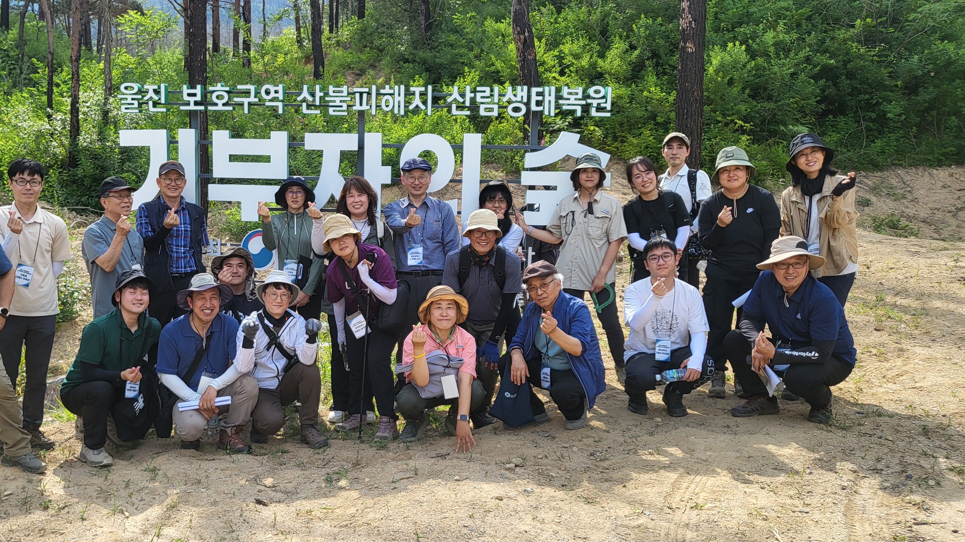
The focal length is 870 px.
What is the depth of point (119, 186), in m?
5.282
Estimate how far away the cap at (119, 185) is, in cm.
535.0
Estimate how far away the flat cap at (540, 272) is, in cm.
505.0
